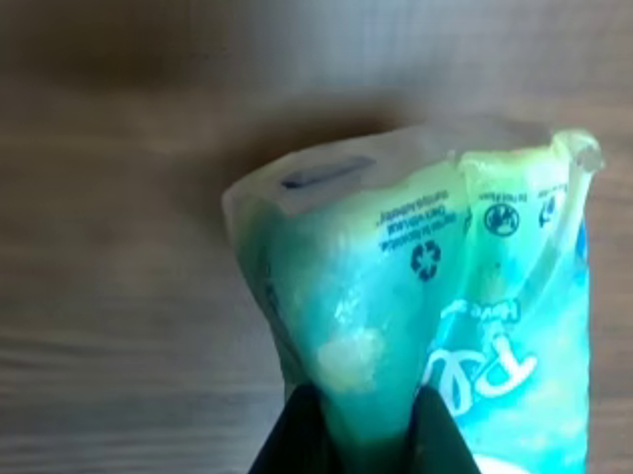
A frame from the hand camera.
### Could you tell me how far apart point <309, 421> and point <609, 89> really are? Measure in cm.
11.6 cm.

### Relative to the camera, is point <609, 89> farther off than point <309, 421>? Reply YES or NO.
YES.

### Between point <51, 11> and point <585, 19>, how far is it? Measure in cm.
11.9 cm.

